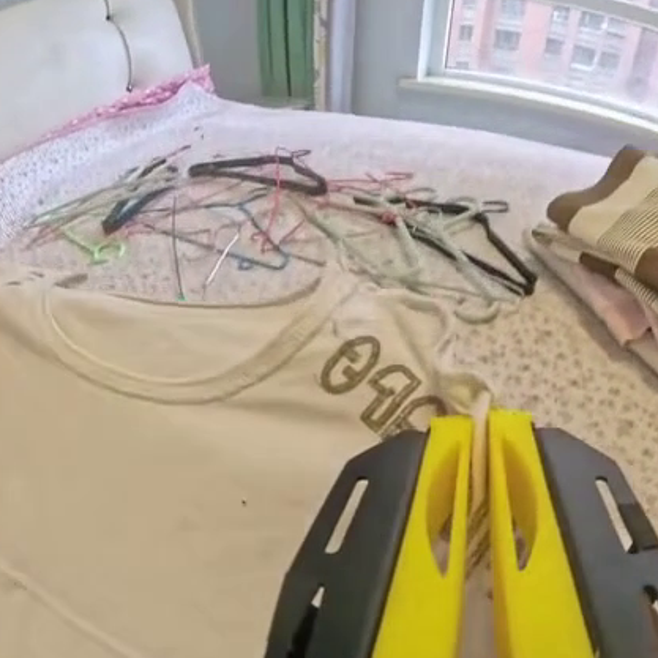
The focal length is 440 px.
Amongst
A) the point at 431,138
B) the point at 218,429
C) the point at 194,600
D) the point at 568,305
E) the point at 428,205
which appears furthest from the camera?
the point at 431,138

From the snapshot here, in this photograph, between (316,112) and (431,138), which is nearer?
(431,138)

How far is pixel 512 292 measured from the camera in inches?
24.72

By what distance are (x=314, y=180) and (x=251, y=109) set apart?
3.013 feet

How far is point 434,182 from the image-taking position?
942 millimetres

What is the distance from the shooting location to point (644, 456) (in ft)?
1.24

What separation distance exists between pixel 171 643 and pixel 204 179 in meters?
1.05

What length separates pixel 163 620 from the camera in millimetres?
336

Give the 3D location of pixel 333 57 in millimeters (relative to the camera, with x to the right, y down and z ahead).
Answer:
(-69, -1352, 2096)

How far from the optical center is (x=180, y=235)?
0.92 m

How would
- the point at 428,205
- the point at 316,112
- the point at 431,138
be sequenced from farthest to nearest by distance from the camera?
1. the point at 316,112
2. the point at 431,138
3. the point at 428,205

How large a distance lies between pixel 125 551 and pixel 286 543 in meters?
0.17

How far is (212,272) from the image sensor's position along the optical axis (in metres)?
0.79

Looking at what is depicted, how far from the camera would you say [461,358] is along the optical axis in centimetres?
53.8

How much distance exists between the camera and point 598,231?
0.54 metres

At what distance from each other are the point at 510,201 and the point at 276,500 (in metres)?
0.74

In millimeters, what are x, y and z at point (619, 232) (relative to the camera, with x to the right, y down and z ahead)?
(376, -149, 508)

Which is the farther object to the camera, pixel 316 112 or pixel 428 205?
pixel 316 112

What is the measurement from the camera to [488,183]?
3.049 feet

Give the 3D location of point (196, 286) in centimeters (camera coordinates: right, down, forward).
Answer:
(-22.4, -7.5, 76.1)

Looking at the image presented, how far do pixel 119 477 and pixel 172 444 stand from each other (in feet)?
0.24

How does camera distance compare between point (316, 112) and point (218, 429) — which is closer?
point (218, 429)

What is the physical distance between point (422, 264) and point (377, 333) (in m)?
0.17
